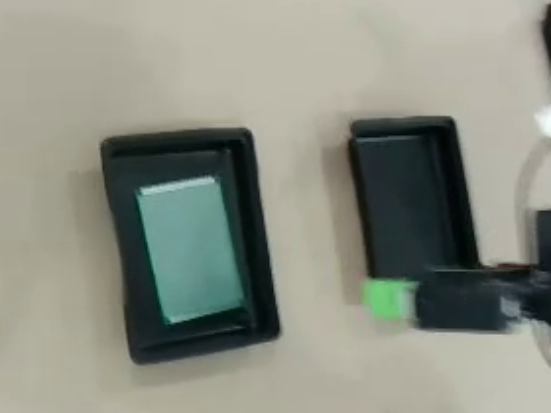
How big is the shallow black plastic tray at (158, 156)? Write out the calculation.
Real size ≈ 18.9 cm
Edge pixels: (174, 132), (206, 352)
Size in pixels = √((206 − 174)² + (352 − 132)²) = 222 px
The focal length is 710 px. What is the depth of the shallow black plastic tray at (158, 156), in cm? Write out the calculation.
Depth = focal length × real size / size in pixels = 710 × 18.9 / 222 = 60.4 cm
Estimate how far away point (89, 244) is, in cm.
59.5
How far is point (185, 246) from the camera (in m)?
0.623
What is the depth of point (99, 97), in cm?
60.2
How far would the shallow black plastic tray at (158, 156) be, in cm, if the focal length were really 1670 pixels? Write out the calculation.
Depth = focal length × real size / size in pixels = 1670 × 18.9 / 222 = 142.2 cm
